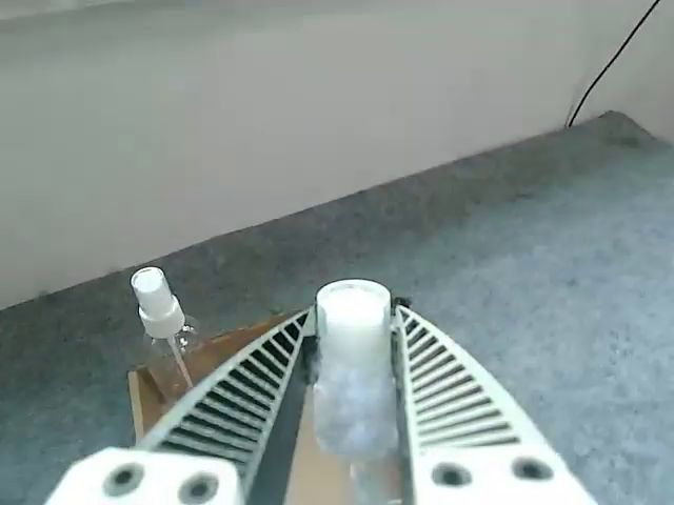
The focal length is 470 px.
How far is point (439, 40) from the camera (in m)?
0.475
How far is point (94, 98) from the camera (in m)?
0.368
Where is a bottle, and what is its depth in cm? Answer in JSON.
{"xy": [172, 337], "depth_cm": 28.4}
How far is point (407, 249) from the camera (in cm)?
47.9
